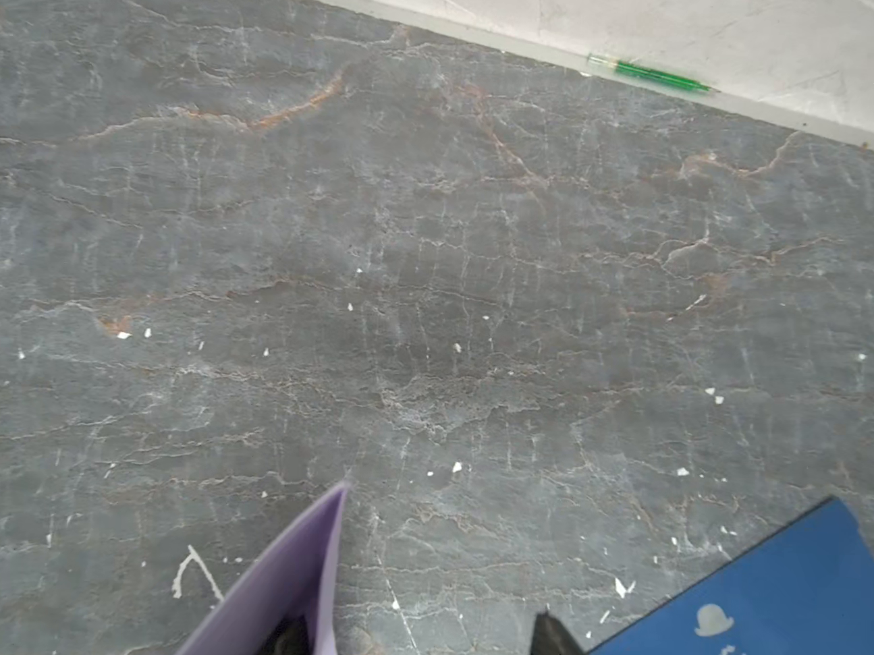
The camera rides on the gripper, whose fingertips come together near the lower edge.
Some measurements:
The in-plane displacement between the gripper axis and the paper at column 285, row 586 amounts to 3 centimeters to the left and 1 centimeter up.
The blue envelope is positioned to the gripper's right.
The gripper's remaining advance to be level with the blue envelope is 12 centimeters.
